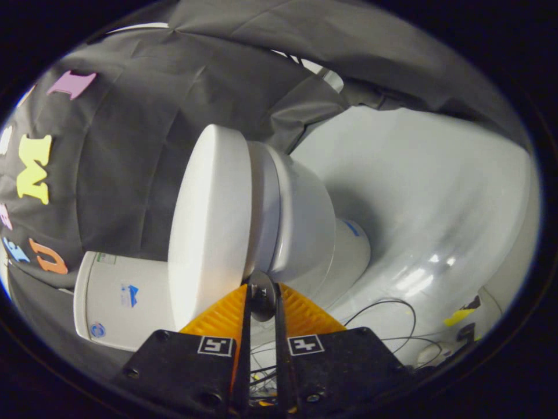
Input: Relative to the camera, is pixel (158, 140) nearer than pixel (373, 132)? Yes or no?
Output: No
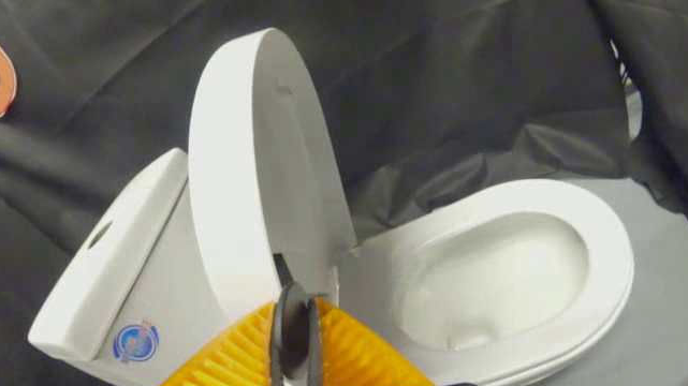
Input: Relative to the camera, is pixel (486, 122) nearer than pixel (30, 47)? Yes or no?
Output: No
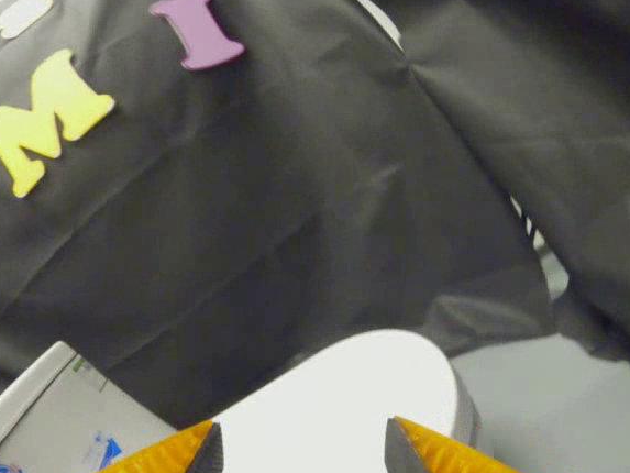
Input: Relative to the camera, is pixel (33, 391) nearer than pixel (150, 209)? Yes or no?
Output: Yes
